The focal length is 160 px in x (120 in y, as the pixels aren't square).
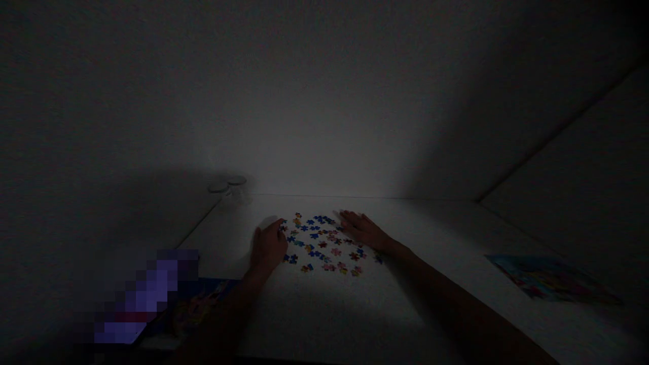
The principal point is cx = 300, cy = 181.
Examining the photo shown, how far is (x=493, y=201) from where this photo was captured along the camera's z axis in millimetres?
497

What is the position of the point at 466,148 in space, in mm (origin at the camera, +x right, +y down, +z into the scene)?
(508, -135, 483)

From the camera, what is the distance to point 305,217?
0.487m

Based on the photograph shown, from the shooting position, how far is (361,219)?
444 millimetres

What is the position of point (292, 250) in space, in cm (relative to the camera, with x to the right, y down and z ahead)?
(-1.8, 21.8, 38.1)

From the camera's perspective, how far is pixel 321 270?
0.336 m

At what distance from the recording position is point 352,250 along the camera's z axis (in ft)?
1.251

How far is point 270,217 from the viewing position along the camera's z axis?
0.485 meters

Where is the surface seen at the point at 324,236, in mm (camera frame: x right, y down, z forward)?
(65, 192, 417)

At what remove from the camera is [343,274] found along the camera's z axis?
1.076 ft

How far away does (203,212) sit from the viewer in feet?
1.505

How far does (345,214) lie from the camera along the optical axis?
0.479 metres
